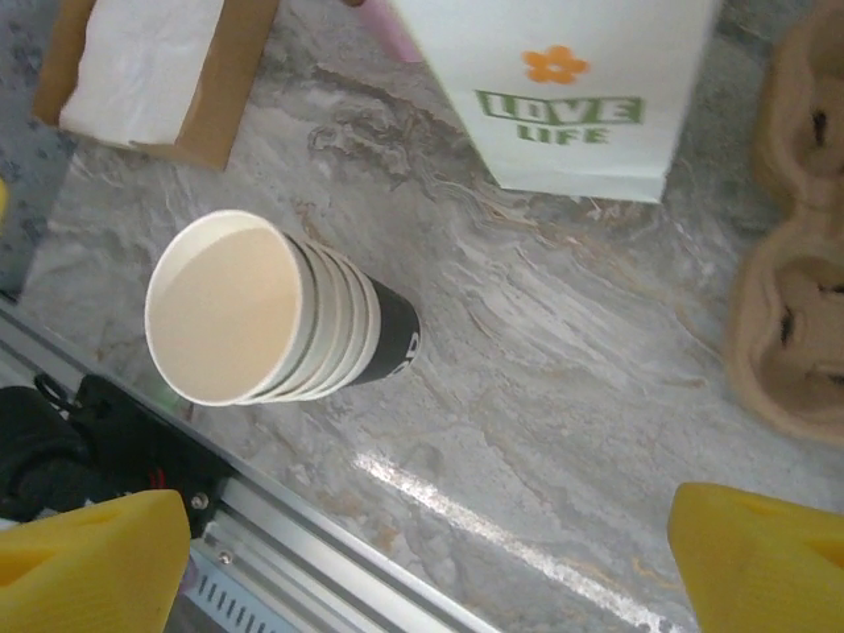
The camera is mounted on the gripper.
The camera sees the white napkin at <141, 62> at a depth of 49 centimetres.
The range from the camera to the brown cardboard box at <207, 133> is 45 centimetres.
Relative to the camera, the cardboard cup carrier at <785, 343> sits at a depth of 27 centimetres.
